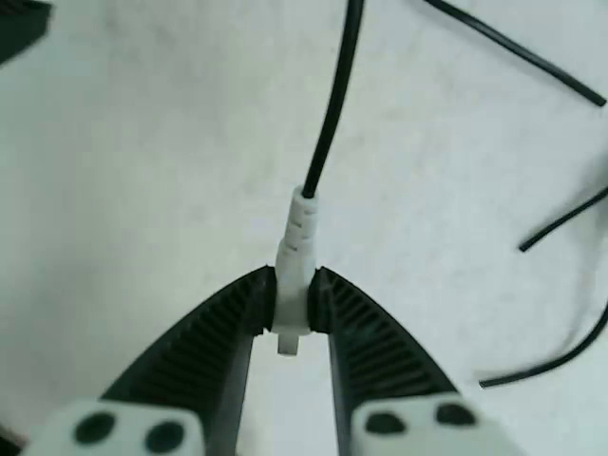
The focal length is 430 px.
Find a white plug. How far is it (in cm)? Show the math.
Position in the image: (296, 256)
Endpoints: (275, 269), (314, 272)
Size in pixels = √((314 - 275)² + (272 - 269)²) = 39 px
Real size ≈ 1.2 cm
Distance = focal length · real size / size in pixels = 430 · 1.2 / 39 = 13.2 cm
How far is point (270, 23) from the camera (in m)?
0.226
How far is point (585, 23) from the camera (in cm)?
24.3
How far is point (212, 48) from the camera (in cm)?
22.5
